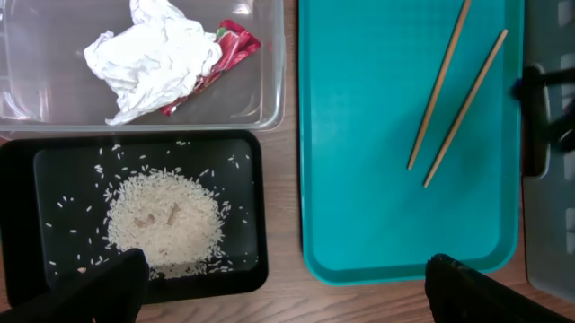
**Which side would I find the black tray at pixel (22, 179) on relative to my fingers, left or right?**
left

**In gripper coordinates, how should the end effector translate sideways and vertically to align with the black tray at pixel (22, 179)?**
left by 29.4 cm / down by 8.5 cm

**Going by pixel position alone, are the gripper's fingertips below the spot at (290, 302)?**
no

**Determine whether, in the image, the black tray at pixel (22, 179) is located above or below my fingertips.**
above

